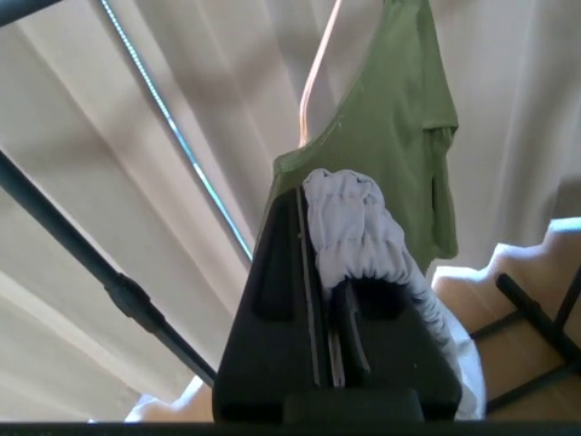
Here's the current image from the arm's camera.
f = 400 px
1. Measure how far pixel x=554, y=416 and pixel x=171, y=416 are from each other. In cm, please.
101.7
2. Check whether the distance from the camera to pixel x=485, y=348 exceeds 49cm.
yes
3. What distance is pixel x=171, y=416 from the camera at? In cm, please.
116.6
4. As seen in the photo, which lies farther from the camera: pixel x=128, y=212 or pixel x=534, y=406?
pixel x=534, y=406
